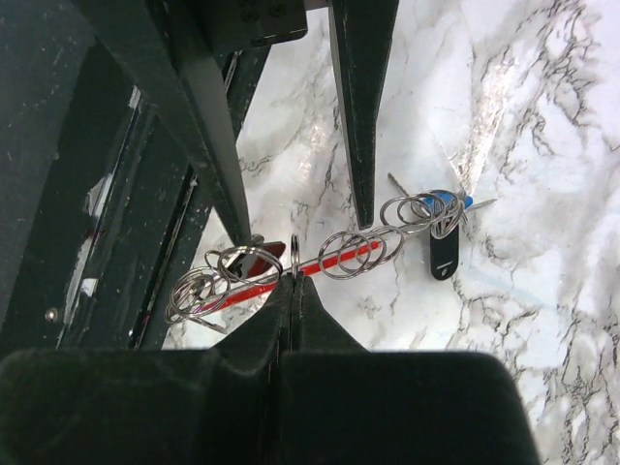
Query: Does the spot at (400, 94) lie farther from the camera than the spot at (117, 375)? Return a boolean.
Result: true
Query: Is the spot at (281, 240) nearer to the camera than the spot at (208, 364), or the other way round?
Result: the spot at (208, 364)
Query: Report the depth value at the spot at (128, 62). Round it.
Result: 10 cm
Query: Could you work out the distance between the spot at (69, 198) and the spot at (128, 62)? Round it.
Result: 28 cm
Query: Tell me the distance from the viewpoint to the spot at (69, 198). Round it.
Result: 32 cm
Query: For this image, is the spot at (170, 246) less than 60 cm away from the camera? Return a boolean.
Result: true
